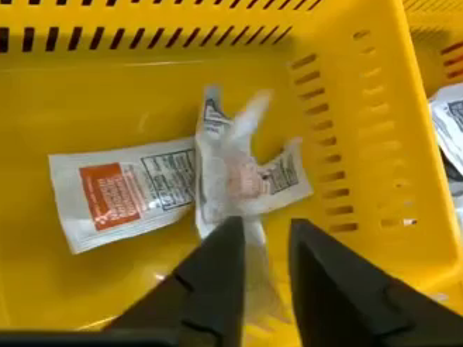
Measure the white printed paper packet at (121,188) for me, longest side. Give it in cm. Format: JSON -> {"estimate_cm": 4.6}
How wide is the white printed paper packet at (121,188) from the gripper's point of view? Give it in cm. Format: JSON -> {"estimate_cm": 2.9}
